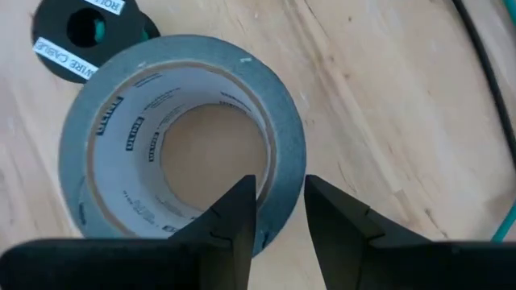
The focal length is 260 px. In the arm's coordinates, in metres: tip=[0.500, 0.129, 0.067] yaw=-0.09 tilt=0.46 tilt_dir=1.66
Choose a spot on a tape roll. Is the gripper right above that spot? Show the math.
Tape roll: at (185, 138)
Going straight down, the gripper lands at: (282, 187)
Error right in the picture ~ -0.066 m
Error up in the picture ~ 0.028 m
Picture right, in the arm's axes = (cos(yaw), sin(yaw)) = (cos(-0.09), sin(-0.09)) = (0.996, -0.090)
Picture up, in the arm's axes = (-sin(yaw), cos(yaw)) = (0.090, 0.996)
Move = error right * picture right + error up * picture up = -0.066 * (0.996, -0.090) + 0.028 * (0.090, 0.996) = (-0.063, 0.034) m
New position = tip + move = (0.500, 0.129) + (-0.063, 0.034) = (0.437, 0.163) m
Distance to move = sqrt((-0.063)**2 + 0.034**2) = 0.072 m
Lined up (within 0.02 m)? 0.072 >= 0.02, so no
